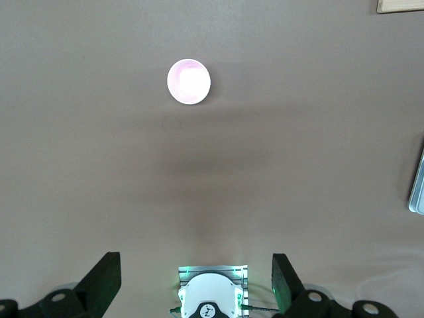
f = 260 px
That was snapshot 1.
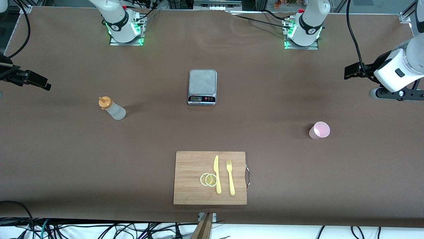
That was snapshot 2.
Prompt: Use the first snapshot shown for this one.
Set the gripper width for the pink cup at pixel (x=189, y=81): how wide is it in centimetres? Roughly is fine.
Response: 8 cm

